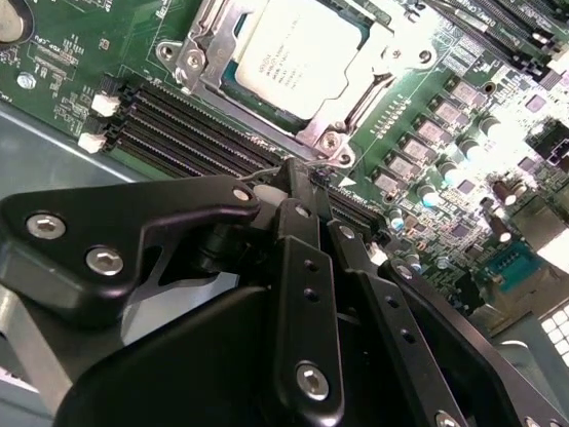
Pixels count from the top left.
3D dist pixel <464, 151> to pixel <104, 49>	16.7 cm
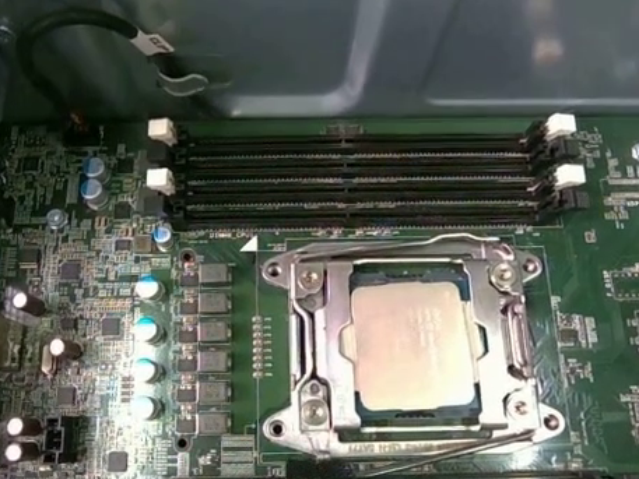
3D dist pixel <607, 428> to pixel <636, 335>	3.6 cm
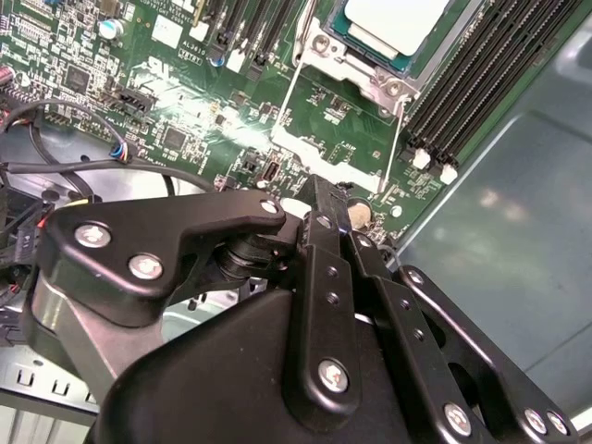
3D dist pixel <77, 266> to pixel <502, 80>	22.1 cm
